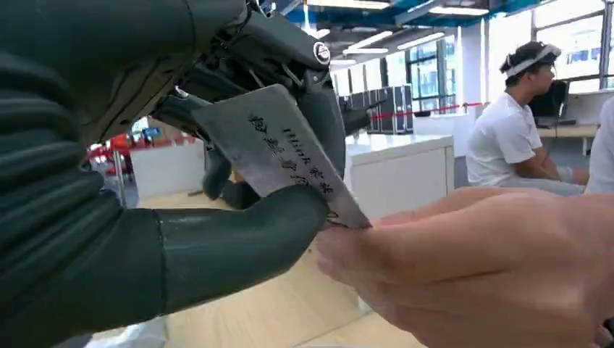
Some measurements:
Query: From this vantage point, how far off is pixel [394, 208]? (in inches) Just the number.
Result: 18.3
